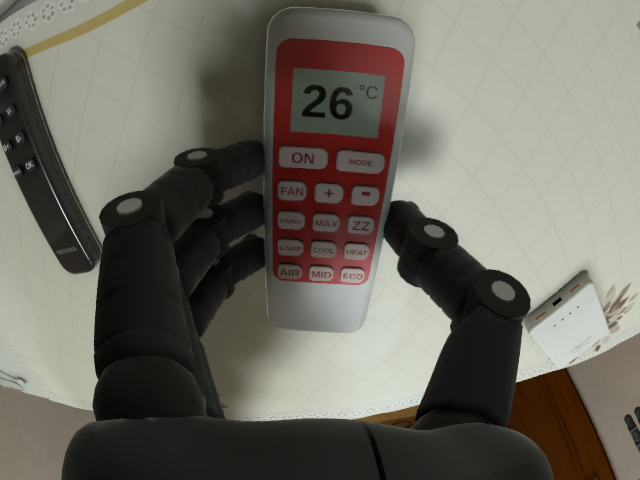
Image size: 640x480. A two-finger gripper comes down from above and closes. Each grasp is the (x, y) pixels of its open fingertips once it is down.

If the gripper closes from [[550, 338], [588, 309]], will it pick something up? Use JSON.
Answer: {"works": false, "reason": "too_narrow"}

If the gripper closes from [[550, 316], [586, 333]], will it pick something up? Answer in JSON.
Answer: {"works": false, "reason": "too_narrow"}

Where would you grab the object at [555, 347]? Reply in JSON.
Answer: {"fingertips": [[534, 350], [603, 296]]}

